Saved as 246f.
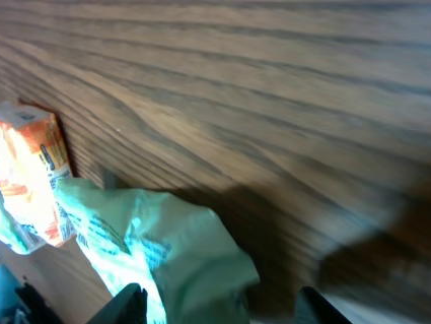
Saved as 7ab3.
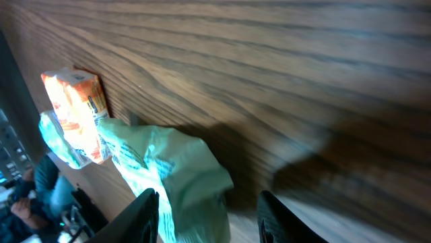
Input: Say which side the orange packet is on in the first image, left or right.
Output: left
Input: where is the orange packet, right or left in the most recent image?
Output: left
